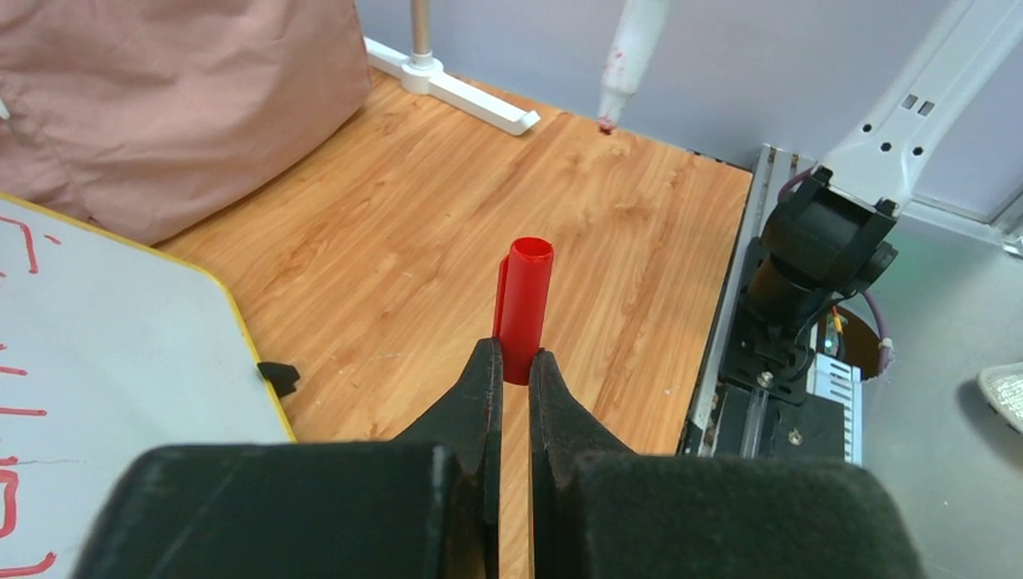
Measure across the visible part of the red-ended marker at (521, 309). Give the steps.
True size: about 1.2 cm
Edges: (496, 306), (543, 313)
Apparent size = sqrt((543 - 496)^2 + (313 - 306)^2) = 48 px
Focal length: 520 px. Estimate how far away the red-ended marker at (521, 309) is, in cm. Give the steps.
Depth = focal length * true size / apparent size = 520 * 1.2 / 48 = 13.0 cm
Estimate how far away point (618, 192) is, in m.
0.597
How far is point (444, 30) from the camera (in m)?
0.784
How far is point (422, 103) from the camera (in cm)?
68.0
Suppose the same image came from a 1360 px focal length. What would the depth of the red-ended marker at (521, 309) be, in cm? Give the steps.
Depth = focal length * true size / apparent size = 1360 * 1.2 / 48 = 34.0 cm
